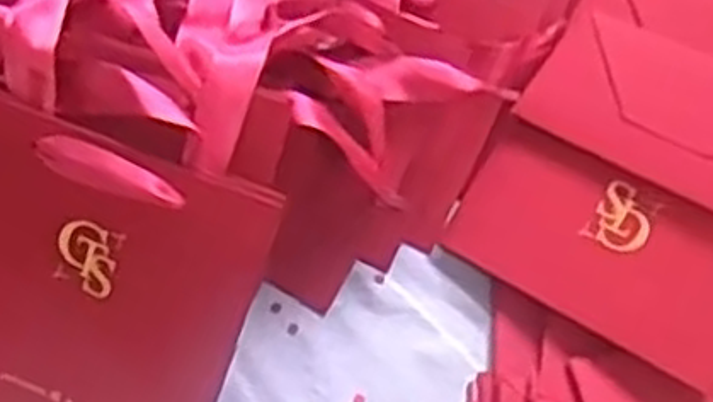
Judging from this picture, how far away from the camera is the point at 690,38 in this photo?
547mm

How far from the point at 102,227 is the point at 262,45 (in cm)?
10.0

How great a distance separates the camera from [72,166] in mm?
454

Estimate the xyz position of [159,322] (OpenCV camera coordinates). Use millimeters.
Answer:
(-83, 51, 463)

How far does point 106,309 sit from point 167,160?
71 millimetres

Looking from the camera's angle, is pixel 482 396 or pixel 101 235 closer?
pixel 101 235

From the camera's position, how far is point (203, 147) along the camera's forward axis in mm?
445

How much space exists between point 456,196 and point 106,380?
0.620ft

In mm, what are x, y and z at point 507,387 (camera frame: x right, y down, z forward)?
(68, 84, 502)

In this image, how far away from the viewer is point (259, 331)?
512 millimetres

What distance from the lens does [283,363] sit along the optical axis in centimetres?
50.7

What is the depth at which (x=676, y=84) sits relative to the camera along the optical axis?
1.751 feet

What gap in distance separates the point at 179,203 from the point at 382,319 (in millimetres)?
126

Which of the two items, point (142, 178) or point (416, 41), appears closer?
point (142, 178)

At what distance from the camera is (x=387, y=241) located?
538 millimetres

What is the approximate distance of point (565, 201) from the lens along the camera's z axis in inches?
20.65

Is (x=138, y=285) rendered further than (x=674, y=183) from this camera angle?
No

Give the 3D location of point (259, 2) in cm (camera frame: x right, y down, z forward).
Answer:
(-4.4, -9.0, 50.6)

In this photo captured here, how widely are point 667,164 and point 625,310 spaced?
70 millimetres

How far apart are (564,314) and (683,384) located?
0.06m

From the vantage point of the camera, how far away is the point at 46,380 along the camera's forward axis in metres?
0.47
